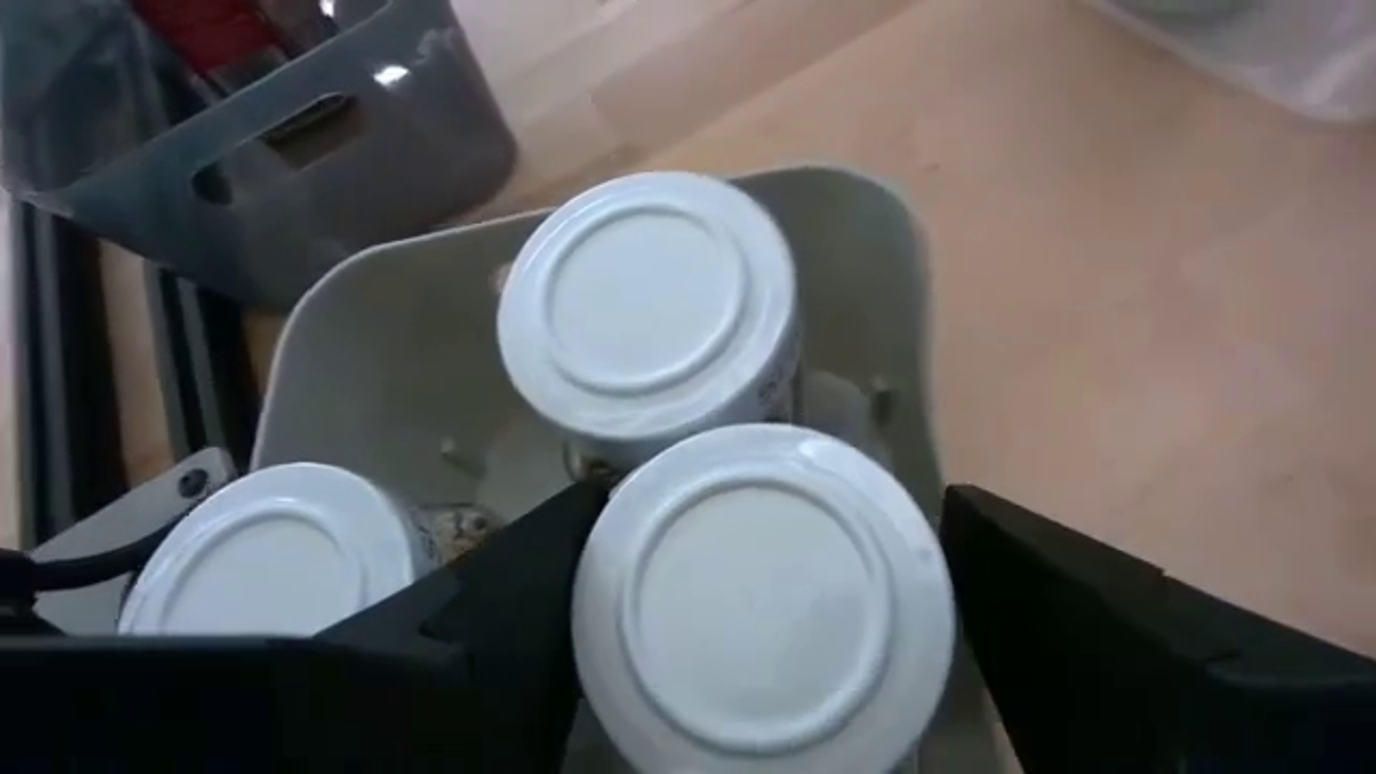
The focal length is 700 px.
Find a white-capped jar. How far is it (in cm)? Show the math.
Location: (648, 312)
Endpoints: (503, 361), (795, 271)
Size in the image = √((795 - 503)² + (361 - 271)²) = 306 px
Real size ≈ 4.1 cm
Depth = focal length · real size / size in the image = 700 · 4.1 / 306 = 9.4 cm
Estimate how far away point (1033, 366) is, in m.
0.204
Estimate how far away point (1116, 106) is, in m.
0.231
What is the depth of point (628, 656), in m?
0.075
